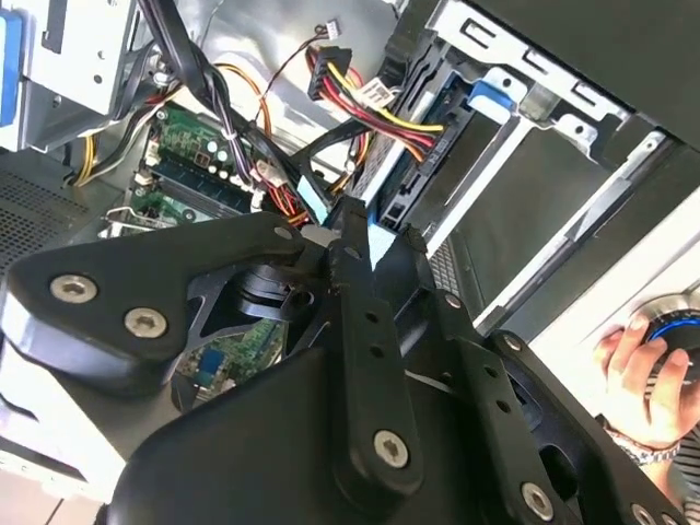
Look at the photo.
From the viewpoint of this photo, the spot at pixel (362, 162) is 268 millimetres away.
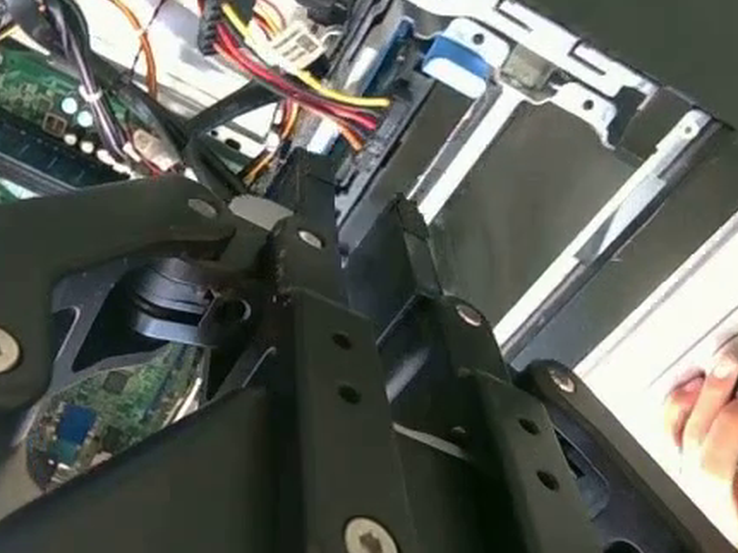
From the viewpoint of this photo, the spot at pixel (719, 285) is 420 millimetres away.
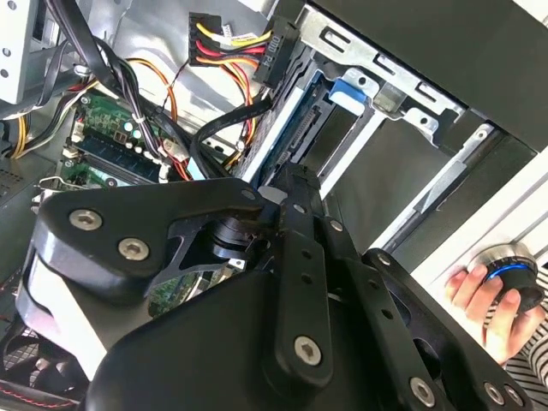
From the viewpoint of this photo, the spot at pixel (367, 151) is 308 millimetres away.
